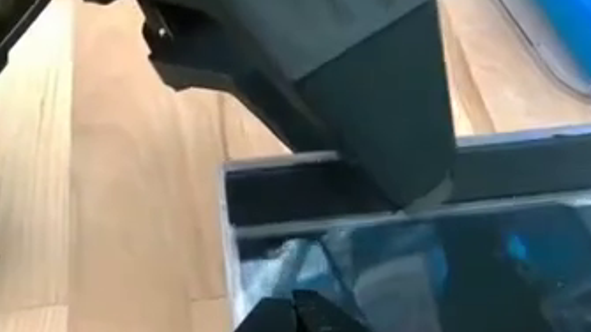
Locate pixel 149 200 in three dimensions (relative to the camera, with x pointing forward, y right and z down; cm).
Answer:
(23.6, -6.2, 1.5)

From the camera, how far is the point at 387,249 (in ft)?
0.42

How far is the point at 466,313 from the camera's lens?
0.450 feet

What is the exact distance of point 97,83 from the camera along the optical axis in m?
0.27

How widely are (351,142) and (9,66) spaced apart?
8.92 inches

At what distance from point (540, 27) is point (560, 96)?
0.138 ft

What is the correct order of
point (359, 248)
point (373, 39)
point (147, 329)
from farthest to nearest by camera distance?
point (147, 329) > point (359, 248) > point (373, 39)

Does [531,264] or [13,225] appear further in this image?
[13,225]

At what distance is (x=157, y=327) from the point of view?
20.9 centimetres

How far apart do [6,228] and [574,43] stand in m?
0.27

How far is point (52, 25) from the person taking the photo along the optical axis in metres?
0.28

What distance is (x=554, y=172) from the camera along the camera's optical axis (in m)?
0.14

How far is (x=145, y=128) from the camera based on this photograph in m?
0.26

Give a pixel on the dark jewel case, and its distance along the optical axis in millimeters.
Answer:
(516,299), 139 millimeters

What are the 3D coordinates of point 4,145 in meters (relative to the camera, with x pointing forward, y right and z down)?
(0.245, -0.131, -0.009)

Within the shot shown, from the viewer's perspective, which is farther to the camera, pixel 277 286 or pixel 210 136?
pixel 210 136

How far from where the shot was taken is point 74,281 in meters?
0.21

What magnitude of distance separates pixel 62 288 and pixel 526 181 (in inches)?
6.68
